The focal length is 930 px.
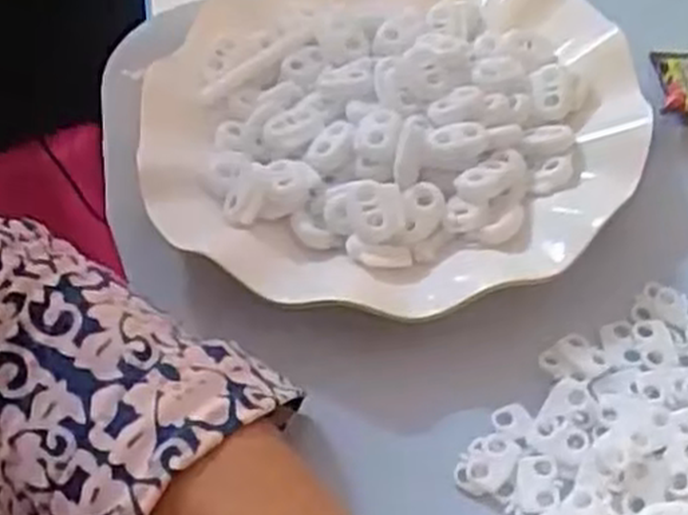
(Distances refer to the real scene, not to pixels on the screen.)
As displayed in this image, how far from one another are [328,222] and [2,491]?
13.2 centimetres

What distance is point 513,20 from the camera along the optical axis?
1.243 feet

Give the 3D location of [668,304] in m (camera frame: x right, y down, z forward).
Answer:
(0.110, 0.016, 0.309)

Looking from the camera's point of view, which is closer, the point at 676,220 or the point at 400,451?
the point at 400,451

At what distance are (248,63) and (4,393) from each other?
17.0 cm

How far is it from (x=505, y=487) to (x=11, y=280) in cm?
15.5

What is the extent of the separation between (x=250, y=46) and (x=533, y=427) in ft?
0.64

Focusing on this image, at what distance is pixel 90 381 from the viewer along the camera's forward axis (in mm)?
255

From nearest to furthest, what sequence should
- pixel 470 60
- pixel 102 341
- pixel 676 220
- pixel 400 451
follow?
1. pixel 102 341
2. pixel 400 451
3. pixel 676 220
4. pixel 470 60

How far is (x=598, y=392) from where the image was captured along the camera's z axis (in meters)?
0.29

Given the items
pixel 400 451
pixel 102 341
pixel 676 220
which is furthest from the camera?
pixel 676 220

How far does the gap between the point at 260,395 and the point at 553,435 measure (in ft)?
0.30

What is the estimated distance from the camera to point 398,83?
353 millimetres

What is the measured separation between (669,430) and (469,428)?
2.42 inches

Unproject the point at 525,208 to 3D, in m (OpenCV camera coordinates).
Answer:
(0.064, -0.017, 0.325)

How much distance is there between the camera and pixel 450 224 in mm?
319

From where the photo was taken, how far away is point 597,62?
0.36 meters

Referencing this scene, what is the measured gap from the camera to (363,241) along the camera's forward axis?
31.3cm

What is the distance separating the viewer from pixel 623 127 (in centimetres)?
34.2

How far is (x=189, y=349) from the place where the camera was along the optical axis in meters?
0.26

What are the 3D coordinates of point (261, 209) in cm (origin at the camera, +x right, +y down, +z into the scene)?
(-2.8, -1.7, 33.0)

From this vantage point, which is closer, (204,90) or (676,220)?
(676,220)

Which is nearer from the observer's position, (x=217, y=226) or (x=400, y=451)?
(x=400, y=451)
